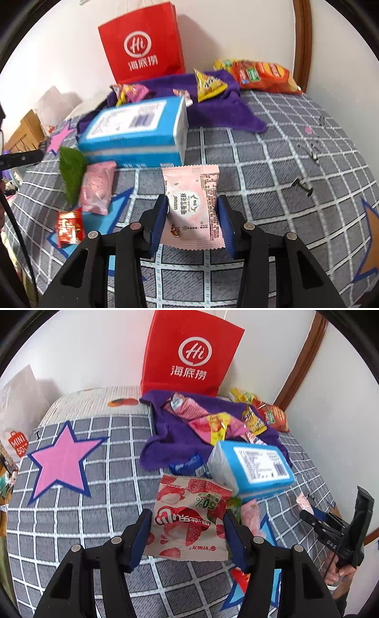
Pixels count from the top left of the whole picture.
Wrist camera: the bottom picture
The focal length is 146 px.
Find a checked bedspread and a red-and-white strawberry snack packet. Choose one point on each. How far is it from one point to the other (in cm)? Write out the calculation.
Checked bedspread: pixel (83, 518), depth ≈ 14.7 cm
Red-and-white strawberry snack packet: pixel (189, 518), depth ≈ 10.3 cm
Difference across the image ≈ 13.8 cm
Depth difference = 14.7 - 10.3 = 4.4 cm
Total distance = √(difference across the image² + depth difference²) = √(13.8² + 4.4²) = 14.5 cm
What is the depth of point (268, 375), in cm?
47.4
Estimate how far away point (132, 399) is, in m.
0.332
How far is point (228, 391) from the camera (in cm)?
51.9
